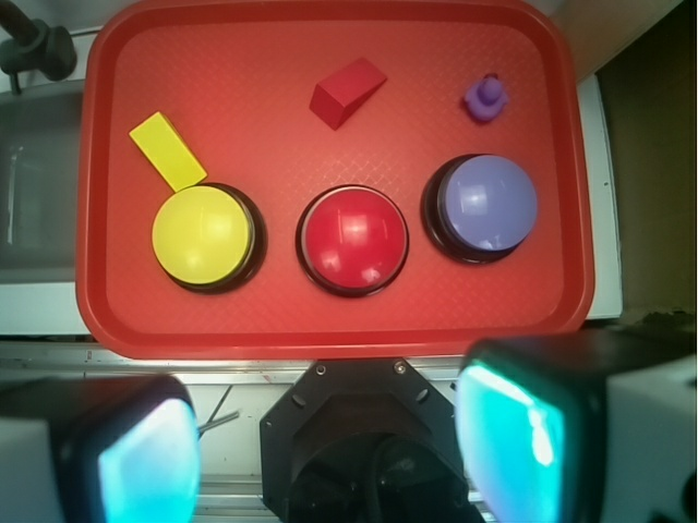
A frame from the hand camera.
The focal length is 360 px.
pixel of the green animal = Can't see any green animal.
camera-to-purple duck distance = 27.6 cm.
purple button position in the image = (480, 206)
red tray position in the image = (110, 295)
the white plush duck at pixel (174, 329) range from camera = No white plush duck visible.
